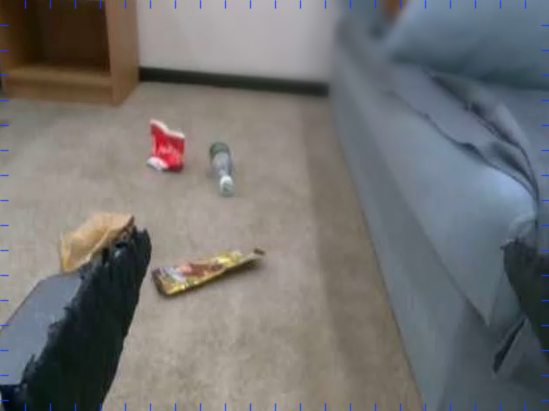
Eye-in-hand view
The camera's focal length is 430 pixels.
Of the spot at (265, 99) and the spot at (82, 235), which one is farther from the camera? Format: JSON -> {"estimate": "spot at (265, 99)"}
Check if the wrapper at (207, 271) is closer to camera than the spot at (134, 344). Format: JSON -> {"estimate": false}
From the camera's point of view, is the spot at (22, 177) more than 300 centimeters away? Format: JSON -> {"estimate": false}
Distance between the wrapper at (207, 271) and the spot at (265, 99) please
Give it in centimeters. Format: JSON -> {"estimate_cm": 108.3}
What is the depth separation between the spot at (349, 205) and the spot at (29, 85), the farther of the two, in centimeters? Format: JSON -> {"estimate_cm": 45.3}
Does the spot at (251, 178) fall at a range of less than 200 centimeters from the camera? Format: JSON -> {"estimate": true}
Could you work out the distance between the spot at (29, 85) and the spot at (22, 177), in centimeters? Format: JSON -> {"estimate_cm": 59.7}
